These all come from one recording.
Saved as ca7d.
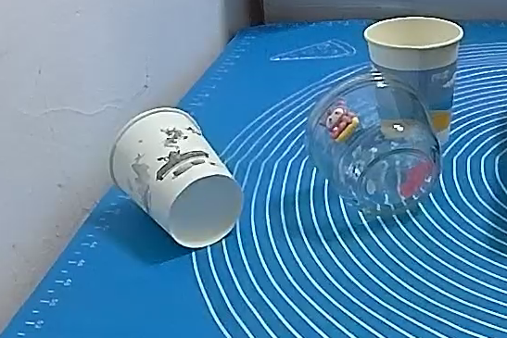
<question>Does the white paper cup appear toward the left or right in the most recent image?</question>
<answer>Left.</answer>
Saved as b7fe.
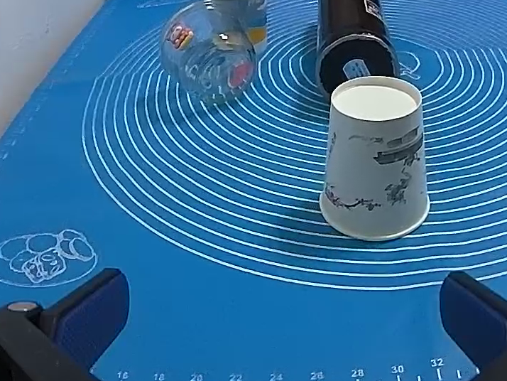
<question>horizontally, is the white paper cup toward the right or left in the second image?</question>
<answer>Right.</answer>
